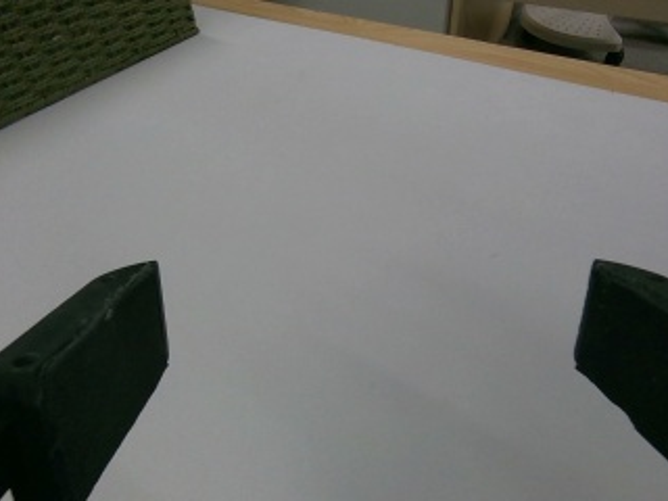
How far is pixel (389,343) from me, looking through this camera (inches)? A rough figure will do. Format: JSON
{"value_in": 9}
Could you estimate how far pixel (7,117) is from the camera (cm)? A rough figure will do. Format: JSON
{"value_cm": 39}
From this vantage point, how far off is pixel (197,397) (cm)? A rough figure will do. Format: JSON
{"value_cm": 21}
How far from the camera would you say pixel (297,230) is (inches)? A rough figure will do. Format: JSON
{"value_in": 11}
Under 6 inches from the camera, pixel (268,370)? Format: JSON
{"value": false}
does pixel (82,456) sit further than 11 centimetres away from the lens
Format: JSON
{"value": false}
